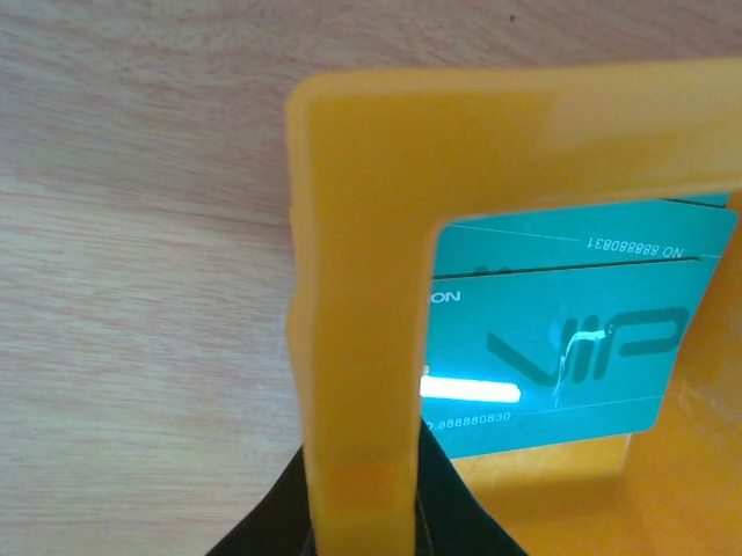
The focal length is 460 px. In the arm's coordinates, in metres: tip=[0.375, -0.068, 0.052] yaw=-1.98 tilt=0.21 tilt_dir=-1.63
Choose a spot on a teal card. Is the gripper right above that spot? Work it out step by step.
Teal card: pixel (542, 358)
Where the gripper would land: (344, 339)
Offset right in the picture ≈ 0.049 m
Offset up in the picture ≈ 0.004 m
Picture right, in the arm's axes = (cos(yaw), sin(yaw)) = (cos(-1.98), sin(-1.98)) = (-0.398, -0.917)
Picture up, in the arm's axes = (-sin(yaw), cos(yaw)) = (0.917, -0.398)
Move = offset right × picture right + offset up × picture up = 0.049 × (-0.398, -0.917) + 0.004 × (0.917, -0.398) = (-0.016, -0.047) m
Goal = tip + move = (0.375, -0.068) + (-0.016, -0.047) = (0.359, -0.115) m
Length of the move = √((-0.016)² + (-0.047)²) = 0.050 m
Lined up (within 0.02 m)? 0.050 ≥ 0.02, so no
